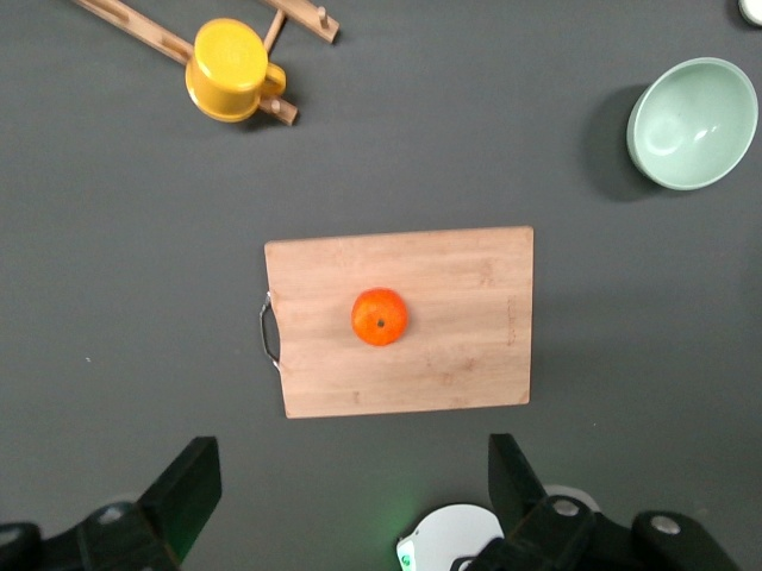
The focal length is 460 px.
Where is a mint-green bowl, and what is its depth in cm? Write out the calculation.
Position in the image: (692, 125)
Endpoints: (654, 84), (735, 164)
Apparent size = sqrt((735 - 654)^2 + (164 - 84)^2) = 114 px
Physical size ≈ 12.7 cm
Distance = focal length * physical size / apparent size = 460 * 12.7 / 114 = 51.2 cm
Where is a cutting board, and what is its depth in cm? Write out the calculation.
Position in the image: (461, 356)
Endpoints: (278, 329), (532, 315)
Apparent size = sqrt((532 - 278)^2 + (329 - 315)^2) = 254 px
Physical size ≈ 32.3 cm
Distance = focal length * physical size / apparent size = 460 * 32.3 / 254 = 58.5 cm
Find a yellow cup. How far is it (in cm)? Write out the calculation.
Position in the image: (229, 70)
Endpoints: (198, 31), (255, 109)
Apparent size = sqrt((255 - 198)^2 + (109 - 31)^2) = 97 px
Physical size ≈ 8.8 cm
Distance = focal length * physical size / apparent size = 460 * 8.8 / 97 = 41.7 cm
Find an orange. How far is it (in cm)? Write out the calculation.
Position in the image: (379, 312)
Endpoints: (379, 288), (379, 345)
Apparent size = 345 - 288 = 57 px
Physical size ≈ 6.8 cm
Distance = focal length * physical size / apparent size = 460 * 6.8 / 57 = 54.9 cm
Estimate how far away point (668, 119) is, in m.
0.535
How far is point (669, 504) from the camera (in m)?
0.674
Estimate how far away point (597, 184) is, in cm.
56.0
